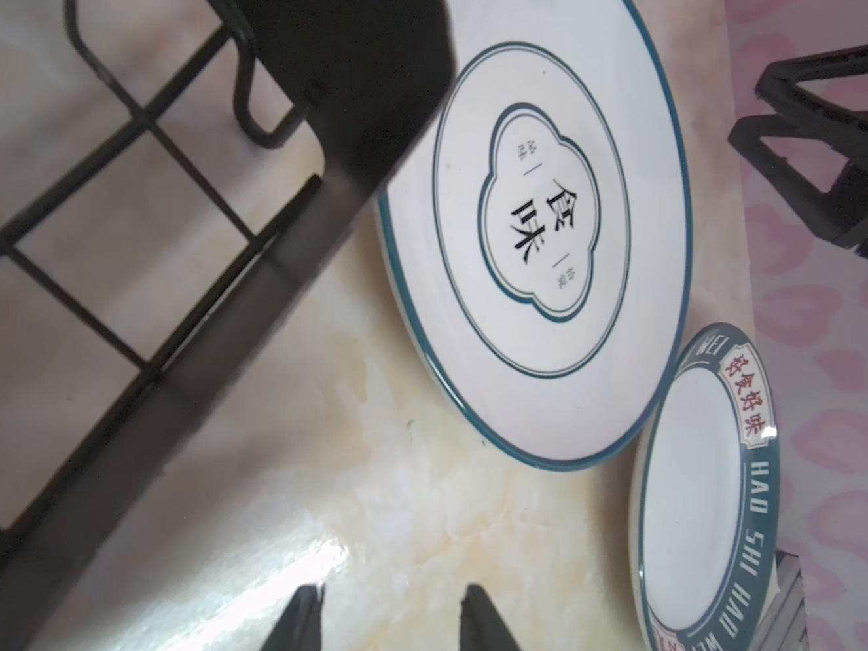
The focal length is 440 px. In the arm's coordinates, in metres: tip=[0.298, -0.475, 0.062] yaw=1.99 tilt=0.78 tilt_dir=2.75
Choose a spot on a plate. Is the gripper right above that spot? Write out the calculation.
Plate: pixel (707, 460)
Spot straight below the gripper: (296, 540)
Offset right in the image ≈ 0.296 m
Offset up in the image ≈ -0.006 m (measured in the arm's xy plane; from this camera angle, the point appears above the landing spot)
Image right, in the arm's axes = (cos(yaw), sin(yaw)) = (cos(1.99), sin(1.99)) = (-0.407, 0.913)
Image up, in the arm's axes = (-sin(yaw), cos(yaw)) = (-0.913, -0.407)
Move = offset right · image right + offset up · image up = 0.296 · (-0.407, 0.913) + (-0.006) · (-0.913, -0.407) = (-0.115, 0.273) m
Target = tip + move = (0.298, -0.475) + (-0.115, 0.273) = (0.183, -0.202) m
Distance to move = √((-0.115)² + 0.273²) = 0.296 m
Lined up (within 0.02 m)? 0.296 ≥ 0.02, so no
